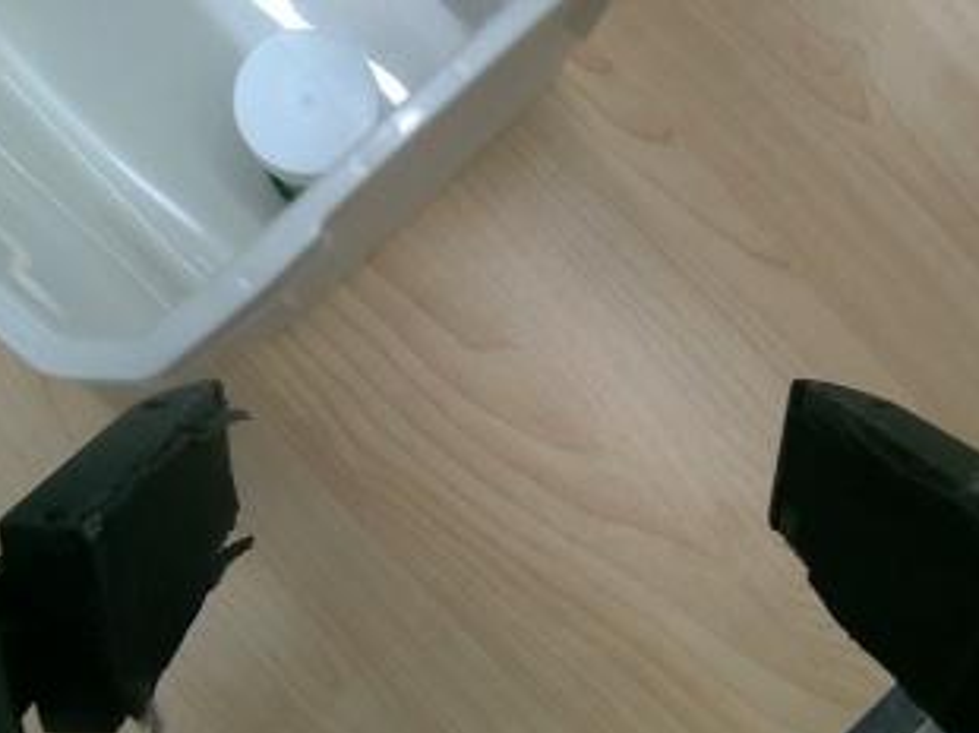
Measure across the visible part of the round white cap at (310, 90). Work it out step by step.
Real size: about 3.9 cm
Endpoints: (254, 147), (355, 47)
Size in the image = sqrt((355 - 254)^2 + (147 - 47)^2) = 142 px
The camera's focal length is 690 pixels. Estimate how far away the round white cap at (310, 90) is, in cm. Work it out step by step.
Distance = focal length * real size / size in the image = 690 * 3.9 / 142 = 19.0 cm
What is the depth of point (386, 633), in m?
0.251
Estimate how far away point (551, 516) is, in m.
0.254
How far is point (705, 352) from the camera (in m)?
0.256
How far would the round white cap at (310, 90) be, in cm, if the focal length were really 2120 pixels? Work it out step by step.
Distance = focal length * real size / size in the image = 2120 * 3.9 / 142 = 58.2 cm
